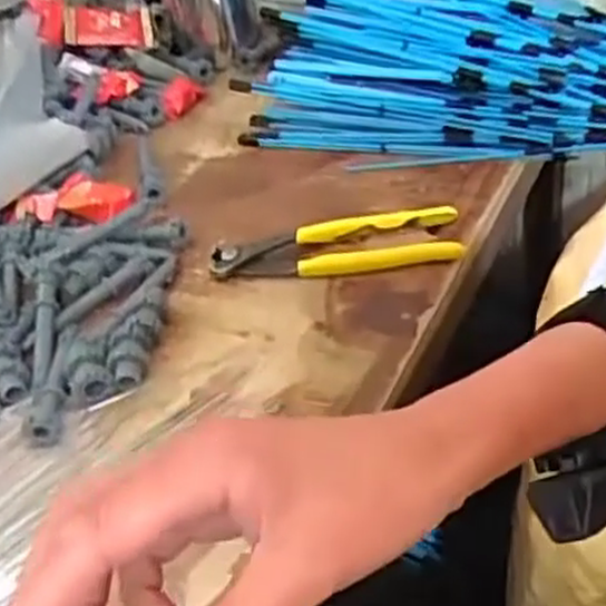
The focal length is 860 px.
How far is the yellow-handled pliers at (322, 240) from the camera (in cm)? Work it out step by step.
Edge pixels: (210, 270), (457, 239)
Physical size across the line of sight ≈ 16.7 cm
Apparent size = √((457 - 210)² + (270 - 239)²) = 249 px
Depth = focal length × physical size / apparent size = 860 × 16.7 / 249 = 57.7 cm
